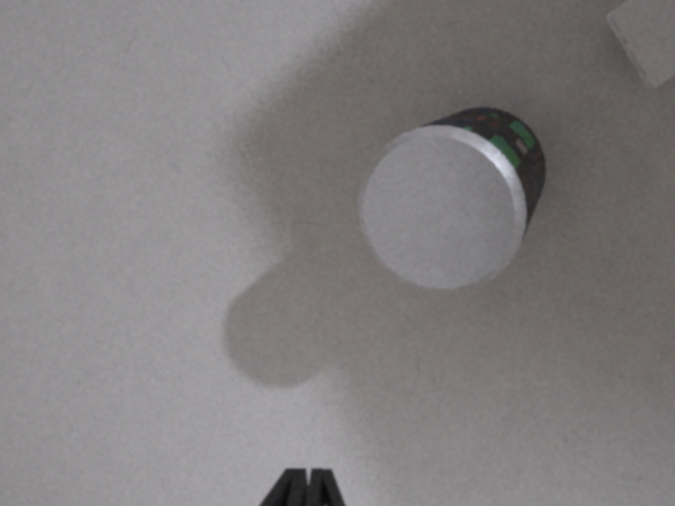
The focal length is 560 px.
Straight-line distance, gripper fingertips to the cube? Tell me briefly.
It's 25.0 cm.

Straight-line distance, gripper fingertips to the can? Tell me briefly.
It's 15.5 cm.

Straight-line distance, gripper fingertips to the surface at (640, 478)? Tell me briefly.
It's 33.6 cm.

